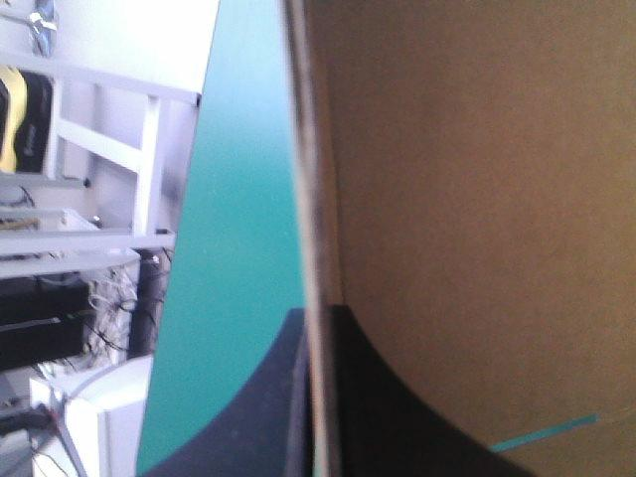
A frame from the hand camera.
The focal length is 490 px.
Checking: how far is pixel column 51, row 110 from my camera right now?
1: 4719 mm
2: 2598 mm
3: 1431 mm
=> 2
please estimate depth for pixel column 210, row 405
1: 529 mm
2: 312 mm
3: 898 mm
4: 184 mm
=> 1
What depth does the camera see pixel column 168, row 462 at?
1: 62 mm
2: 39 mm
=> 1
